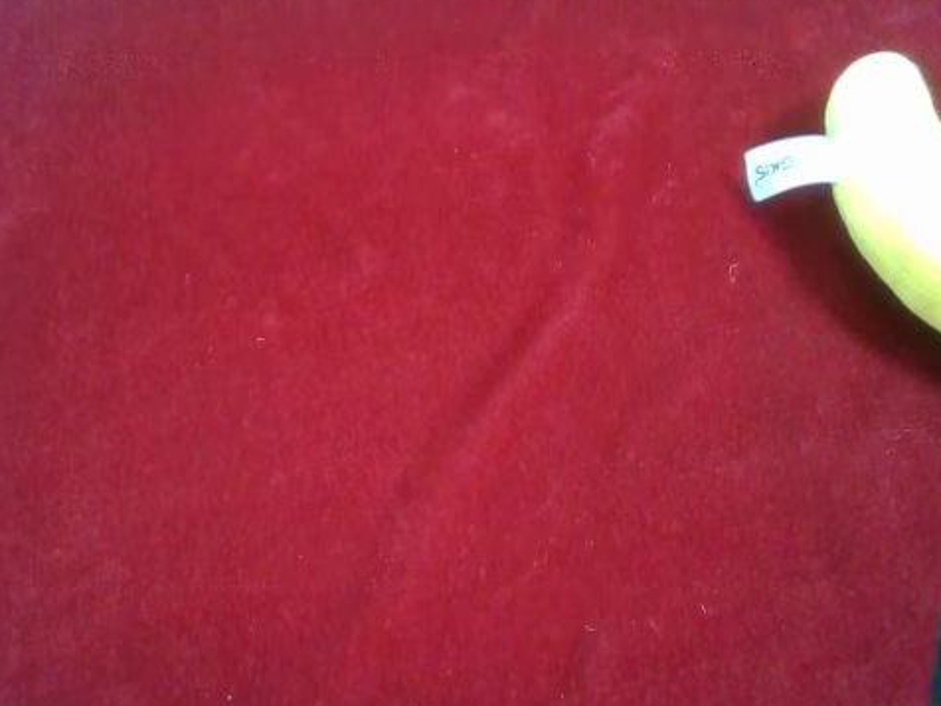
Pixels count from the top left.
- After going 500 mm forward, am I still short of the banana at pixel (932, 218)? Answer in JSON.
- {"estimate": false}
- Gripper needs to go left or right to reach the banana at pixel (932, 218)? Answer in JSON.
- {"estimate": "right"}
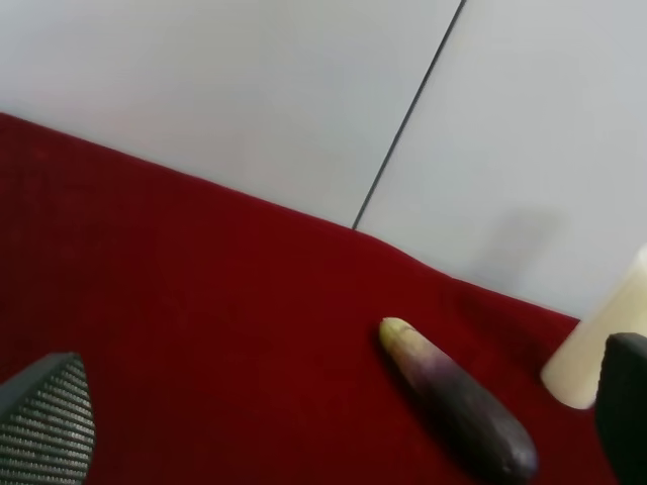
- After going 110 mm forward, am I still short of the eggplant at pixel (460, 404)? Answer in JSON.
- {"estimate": true}
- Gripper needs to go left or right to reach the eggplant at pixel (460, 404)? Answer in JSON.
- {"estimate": "right"}
